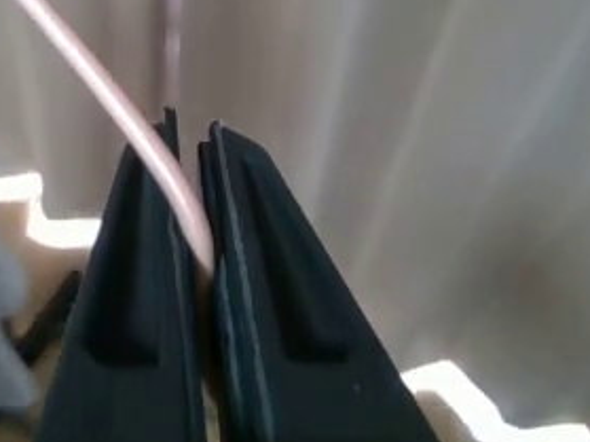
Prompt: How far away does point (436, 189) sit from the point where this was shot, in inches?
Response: 34.0 in.

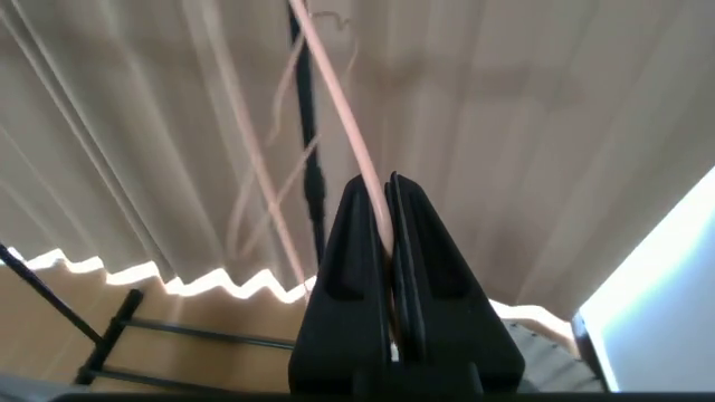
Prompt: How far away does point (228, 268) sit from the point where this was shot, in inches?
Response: 48.2 in.

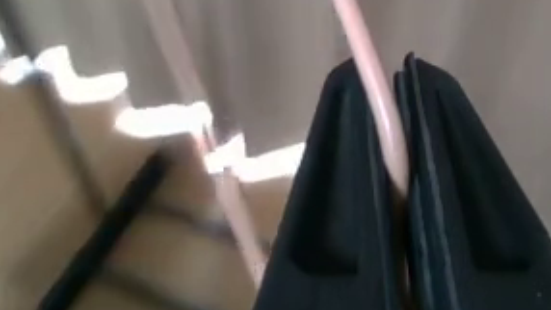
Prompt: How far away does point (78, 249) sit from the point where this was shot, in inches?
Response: 47.3 in.

